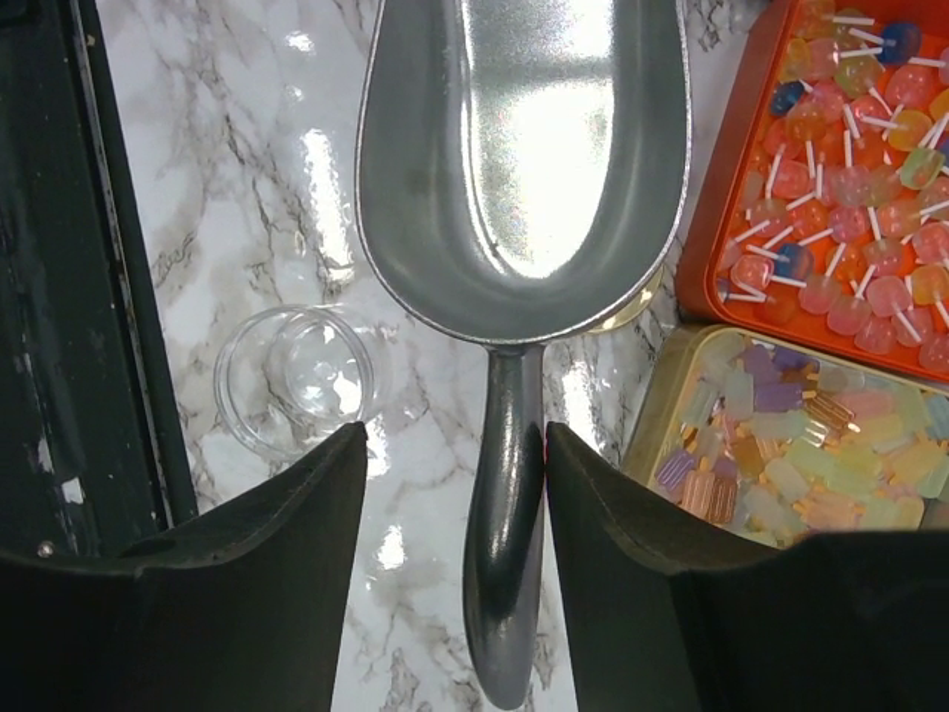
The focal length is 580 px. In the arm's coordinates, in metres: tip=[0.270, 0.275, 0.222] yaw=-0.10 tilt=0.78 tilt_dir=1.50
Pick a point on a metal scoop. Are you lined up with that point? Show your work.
Metal scoop: pixel (525, 126)
Going straight down, the gripper lands at: (479, 361)
Offset right in the picture ~ 0.020 m
Offset up in the picture ~ 0.079 m
Picture right, in the arm's axes = (cos(yaw), sin(yaw)) = (cos(-0.10), sin(-0.10)) = (0.995, -0.100)
Picture up, in the arm's axes = (-sin(yaw), cos(yaw)) = (0.100, 0.995)
Move = offset right * picture right + offset up * picture up = 0.020 * (0.995, -0.100) + 0.079 * (0.100, 0.995) = (0.028, 0.077) m
Target = tip + move = (0.270, 0.275) + (0.028, 0.077) = (0.298, 0.352) m
Length of the move = sqrt(0.028**2 + 0.077**2) = 0.082 m
Lined up (within 0.02 m)? 0.082 >= 0.02, so no
